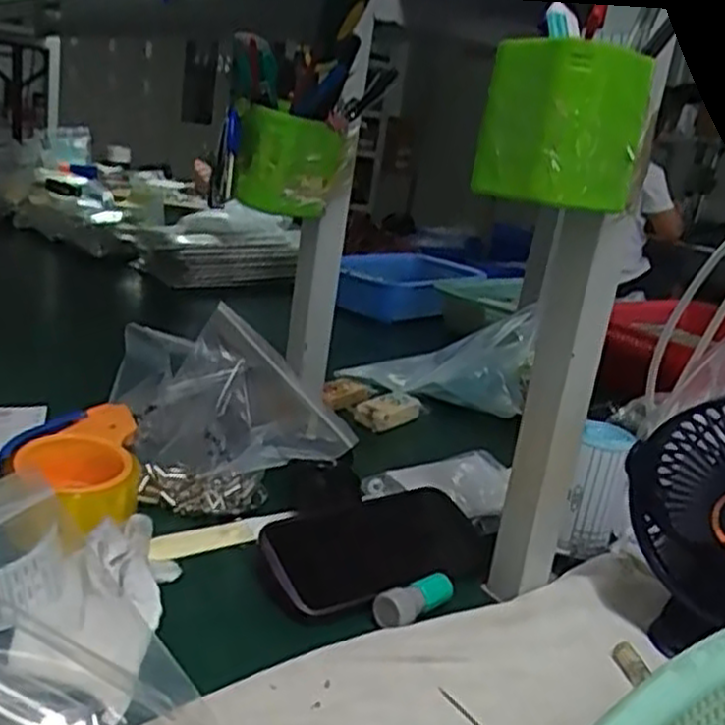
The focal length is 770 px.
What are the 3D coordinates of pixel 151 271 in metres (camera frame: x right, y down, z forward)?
(-0.387, -0.167, 1.418)

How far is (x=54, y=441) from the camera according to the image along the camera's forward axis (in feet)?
1.930

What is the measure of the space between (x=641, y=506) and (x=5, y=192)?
5.535 feet

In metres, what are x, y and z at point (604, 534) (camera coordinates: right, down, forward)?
(0.197, 0.140, 0.628)

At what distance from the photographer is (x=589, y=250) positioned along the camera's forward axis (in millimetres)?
463

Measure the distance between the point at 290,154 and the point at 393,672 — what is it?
1.304 feet

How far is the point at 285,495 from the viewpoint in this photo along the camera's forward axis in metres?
0.654

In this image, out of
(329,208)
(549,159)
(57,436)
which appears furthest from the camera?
(329,208)

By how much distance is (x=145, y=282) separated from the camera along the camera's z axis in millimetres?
1451

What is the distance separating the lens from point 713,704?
35.3cm

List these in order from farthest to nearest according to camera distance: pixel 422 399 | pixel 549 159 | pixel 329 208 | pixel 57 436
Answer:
pixel 422 399
pixel 329 208
pixel 57 436
pixel 549 159

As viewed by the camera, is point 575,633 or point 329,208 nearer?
point 575,633

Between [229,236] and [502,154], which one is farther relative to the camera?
[229,236]

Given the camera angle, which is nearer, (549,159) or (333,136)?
(549,159)

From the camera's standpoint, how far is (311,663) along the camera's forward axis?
1.495 feet

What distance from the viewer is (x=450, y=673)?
0.467 metres

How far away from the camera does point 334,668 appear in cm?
45.5

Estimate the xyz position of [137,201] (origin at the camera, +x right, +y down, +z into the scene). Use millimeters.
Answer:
(-517, -368, 1774)

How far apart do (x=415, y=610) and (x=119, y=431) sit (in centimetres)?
27.0

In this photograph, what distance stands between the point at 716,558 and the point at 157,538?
38.3 centimetres

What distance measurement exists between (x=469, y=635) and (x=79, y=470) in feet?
1.010

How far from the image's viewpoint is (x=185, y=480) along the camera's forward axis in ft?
2.049

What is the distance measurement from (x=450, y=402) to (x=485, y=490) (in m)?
0.230
